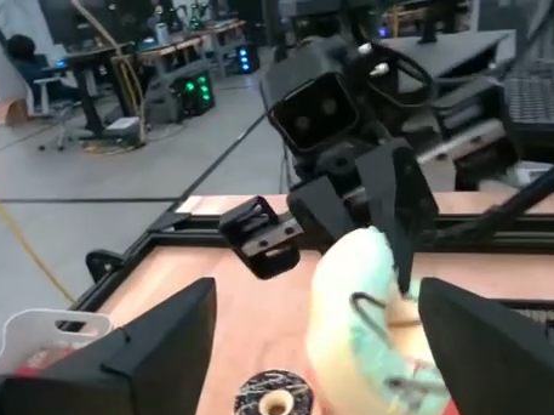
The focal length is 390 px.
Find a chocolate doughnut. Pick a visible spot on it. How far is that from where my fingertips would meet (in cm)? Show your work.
Where the fingertips would meet: pixel (317, 291), depth ≈ 11.0 cm
Chocolate doughnut: pixel (275, 398), depth ≈ 35.7 cm
Forward = object depth - fingertip depth = 35.7 - 11.0 = 24.7 cm
Right of the fingertips ≈ -1.5 cm
Down from the fingertips ≈ 14.1 cm
Total distance = sqrt(forward^2 + right^2 + down^2) = sqrt(24.7^2 + (-1.5)^2 + 14.1^2) = 28.5 cm
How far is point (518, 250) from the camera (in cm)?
50.8
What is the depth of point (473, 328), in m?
0.082
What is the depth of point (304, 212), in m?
0.226
